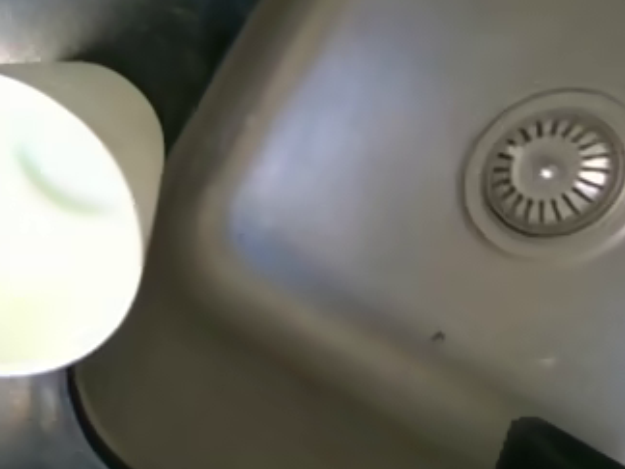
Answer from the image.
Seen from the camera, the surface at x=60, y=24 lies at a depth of 20cm.
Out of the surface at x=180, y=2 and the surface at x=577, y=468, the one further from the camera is the surface at x=180, y=2.
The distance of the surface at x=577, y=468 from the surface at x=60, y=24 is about 19cm.
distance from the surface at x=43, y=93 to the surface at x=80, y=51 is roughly 9cm
